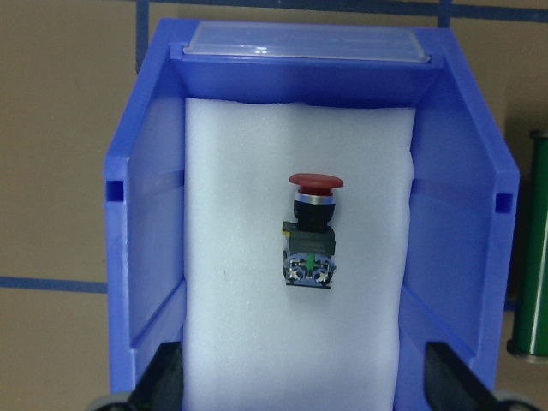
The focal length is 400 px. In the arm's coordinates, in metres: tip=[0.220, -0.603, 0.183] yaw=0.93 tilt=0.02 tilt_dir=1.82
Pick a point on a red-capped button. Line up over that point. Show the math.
Red-capped button: pixel (314, 184)
Spot straight below the gripper: (292, 272)
Offset right in the picture ≈ 0.015 m
Offset up in the picture ≈ 0.061 m
Picture right, in the arm's axes = (cos(yaw), sin(yaw)) = (cos(0.93), sin(0.93)) = (0.598, 0.802)
Picture up, in the arm's axes = (-sin(yaw), cos(yaw)) = (-0.802, 0.598)
Move = offset right * picture right + offset up * picture up = 0.015 * (0.598, 0.802) + 0.061 * (-0.802, 0.598) = (-0.040, 0.049) m
New position = tip + move = (0.220, -0.603) + (-0.040, 0.049) = (0.180, -0.554) m
Distance to move = sqrt((-0.040)^2 + 0.049^2) = 0.063 m
Already lined up (within 0.02 m)? 0.063 >= 0.02, so no
